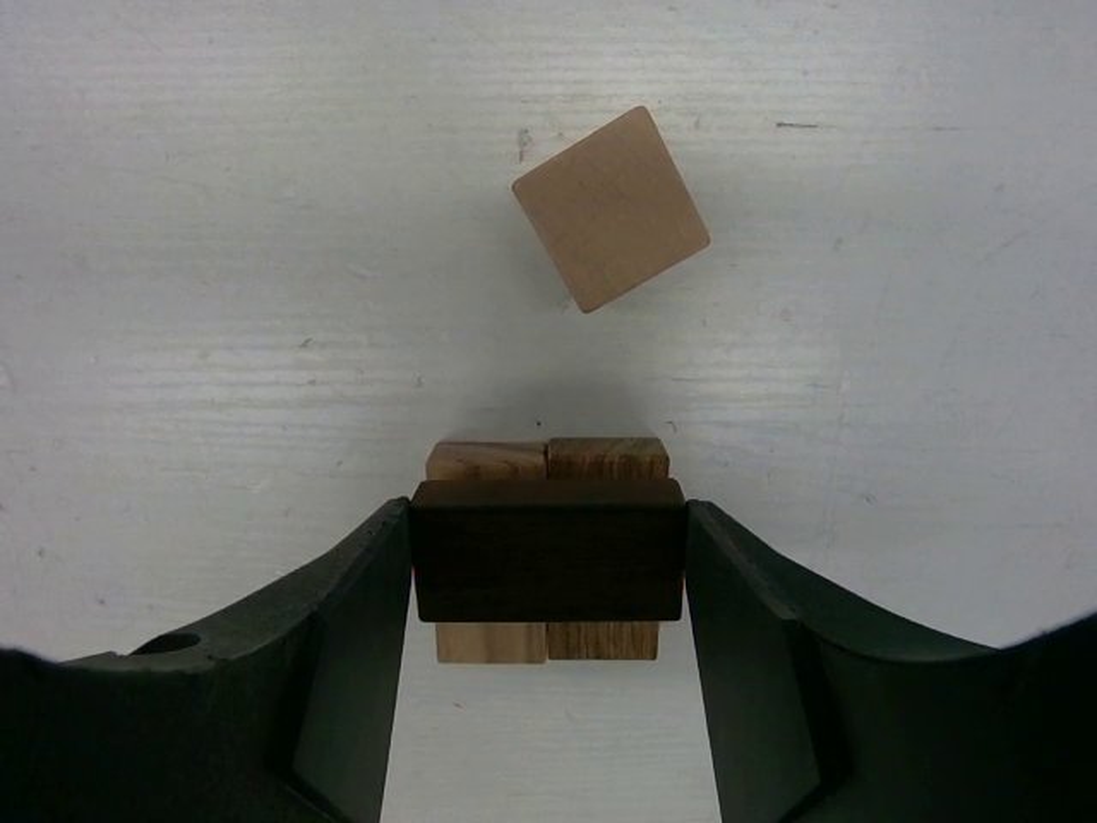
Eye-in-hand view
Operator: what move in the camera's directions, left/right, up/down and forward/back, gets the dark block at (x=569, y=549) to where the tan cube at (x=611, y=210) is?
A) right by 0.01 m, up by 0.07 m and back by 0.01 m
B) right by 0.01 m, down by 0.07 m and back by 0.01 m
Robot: A) right by 0.01 m, up by 0.07 m and back by 0.01 m
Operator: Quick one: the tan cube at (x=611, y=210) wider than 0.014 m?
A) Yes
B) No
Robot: A) Yes
